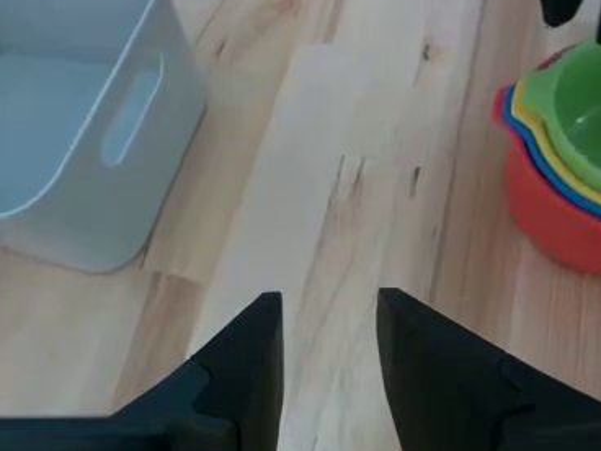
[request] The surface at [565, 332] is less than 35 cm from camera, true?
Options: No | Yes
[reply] Yes
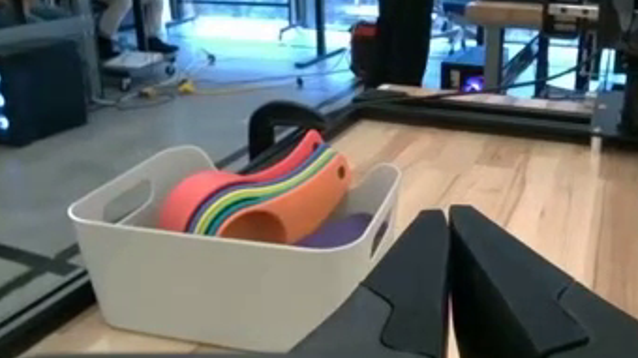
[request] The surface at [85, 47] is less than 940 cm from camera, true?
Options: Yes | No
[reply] Yes
